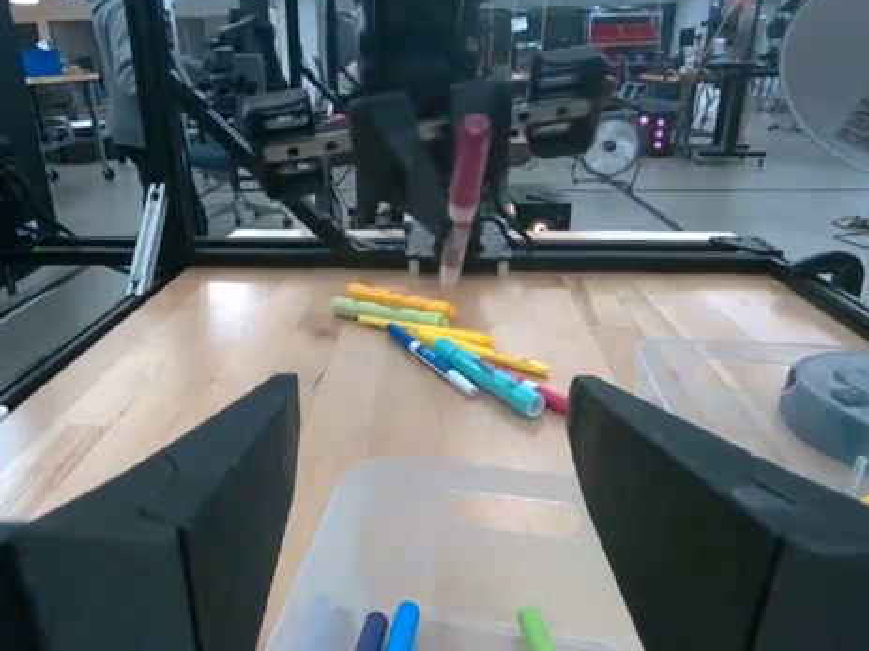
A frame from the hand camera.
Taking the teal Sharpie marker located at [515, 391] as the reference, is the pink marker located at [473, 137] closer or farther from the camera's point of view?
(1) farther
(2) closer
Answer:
(2)
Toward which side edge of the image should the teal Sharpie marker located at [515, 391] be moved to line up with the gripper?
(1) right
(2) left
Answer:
(2)
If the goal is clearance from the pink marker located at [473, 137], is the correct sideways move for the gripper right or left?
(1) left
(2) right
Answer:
(1)
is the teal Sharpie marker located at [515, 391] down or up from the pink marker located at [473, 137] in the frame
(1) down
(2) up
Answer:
(1)
